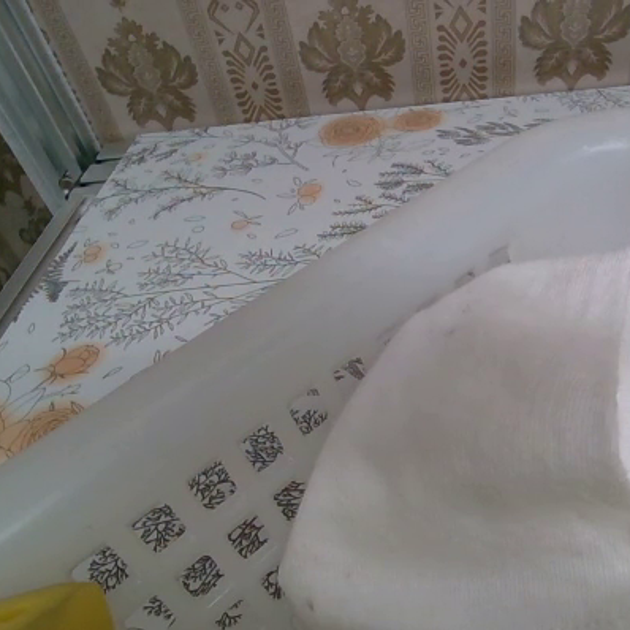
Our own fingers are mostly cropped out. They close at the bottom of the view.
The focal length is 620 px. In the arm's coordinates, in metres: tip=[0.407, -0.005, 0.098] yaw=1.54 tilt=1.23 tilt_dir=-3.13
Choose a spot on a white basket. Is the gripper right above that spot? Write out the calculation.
White basket: at (208, 459)
Going straight down, the gripper lands at: (418, 621)
Offset right in the picture ≈ -0.032 m
Offset up in the picture ≈ 0.021 m
Picture right, in the arm's axes = (cos(yaw), sin(yaw)) = (cos(1.54), sin(1.54)) = (0.031, 1.000)
Picture up, in the arm's axes = (-sin(yaw), cos(yaw)) = (-1.000, 0.031)
Move = offset right × picture right + offset up × picture up = -0.032 × (0.031, 1.000) + 0.021 × (-1.000, 0.031) = (-0.022, -0.031) m
New position = tip + move = (0.407, -0.005) + (-0.022, -0.031) = (0.385, -0.036) m
Length of the move = √((-0.022)² + (-0.031)²) = 0.038 m
Lined up (within 0.02 m)? 0.038 ≥ 0.02, so no
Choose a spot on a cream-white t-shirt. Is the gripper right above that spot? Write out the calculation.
Cream-white t-shirt: at (524, 477)
Going straight down, the gripper lands at: (418, 621)
Offset right in the picture ≈ 0.019 m
Offset up in the picture ≈ 0.016 m
Picture right, in the arm's axes = (cos(yaw), sin(yaw)) = (cos(1.54), sin(1.54)) = (0.031, 1.000)
Picture up, in the arm's axes = (-sin(yaw), cos(yaw)) = (-1.000, 0.031)
Move = offset right × picture right + offset up × picture up = 0.019 × (0.031, 1.000) + 0.016 × (-1.000, 0.031) = (-0.015, 0.019) m
New position = tip + move = (0.407, -0.005) + (-0.015, 0.019) = (0.392, 0.014) m
Length of the move = √((-0.015)² + 0.019²) = 0.024 m
Lined up (within 0.02 m)? 0.024 ≥ 0.02, so no
